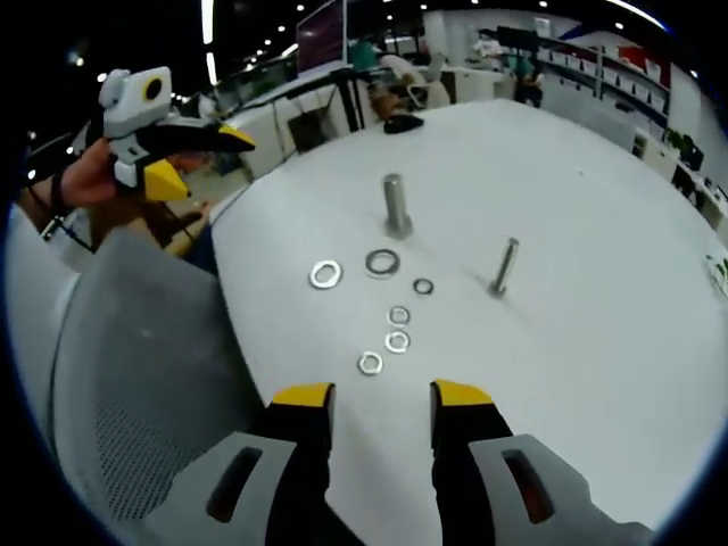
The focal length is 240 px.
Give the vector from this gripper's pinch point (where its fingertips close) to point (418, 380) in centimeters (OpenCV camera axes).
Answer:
(2.9, 1.1, 3.5)

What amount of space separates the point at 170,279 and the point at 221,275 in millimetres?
74

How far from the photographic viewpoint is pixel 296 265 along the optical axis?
0.839 feet

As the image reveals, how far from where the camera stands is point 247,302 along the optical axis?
23.7 centimetres

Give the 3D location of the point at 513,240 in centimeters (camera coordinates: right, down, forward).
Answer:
(9.8, -2.6, 14.6)

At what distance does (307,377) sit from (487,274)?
17.9cm

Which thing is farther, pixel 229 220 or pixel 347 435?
pixel 229 220

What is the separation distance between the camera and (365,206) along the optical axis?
0.300 metres

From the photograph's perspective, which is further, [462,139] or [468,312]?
[462,139]

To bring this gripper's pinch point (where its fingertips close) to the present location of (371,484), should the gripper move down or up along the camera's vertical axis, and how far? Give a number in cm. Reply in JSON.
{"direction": "down", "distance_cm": 7.5}

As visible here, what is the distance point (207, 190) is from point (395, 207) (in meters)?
3.455

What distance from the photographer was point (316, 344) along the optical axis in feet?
0.635

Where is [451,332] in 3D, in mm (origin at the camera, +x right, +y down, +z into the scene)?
(61, 42, 178)

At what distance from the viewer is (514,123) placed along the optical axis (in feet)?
1.552

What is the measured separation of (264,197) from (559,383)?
0.474m

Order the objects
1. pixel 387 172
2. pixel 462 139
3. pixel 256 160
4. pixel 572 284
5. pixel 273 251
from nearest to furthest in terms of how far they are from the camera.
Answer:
pixel 572 284, pixel 273 251, pixel 387 172, pixel 462 139, pixel 256 160

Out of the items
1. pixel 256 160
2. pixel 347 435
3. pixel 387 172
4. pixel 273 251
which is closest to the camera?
pixel 347 435

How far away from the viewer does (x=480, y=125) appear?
46.3 cm

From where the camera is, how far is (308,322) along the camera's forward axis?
0.208m

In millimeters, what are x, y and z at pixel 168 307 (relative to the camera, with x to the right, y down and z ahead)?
(-237, 34, 206)

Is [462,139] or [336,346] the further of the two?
[462,139]

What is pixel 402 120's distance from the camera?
0.462 metres

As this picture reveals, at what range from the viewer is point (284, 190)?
1.244 feet

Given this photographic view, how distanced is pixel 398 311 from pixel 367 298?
0.031 m

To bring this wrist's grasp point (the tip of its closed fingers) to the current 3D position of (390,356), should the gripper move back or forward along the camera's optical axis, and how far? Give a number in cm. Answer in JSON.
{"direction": "forward", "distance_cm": 5.0}

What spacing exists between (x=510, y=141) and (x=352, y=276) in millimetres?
450

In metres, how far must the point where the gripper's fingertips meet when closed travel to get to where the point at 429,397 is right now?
0.049
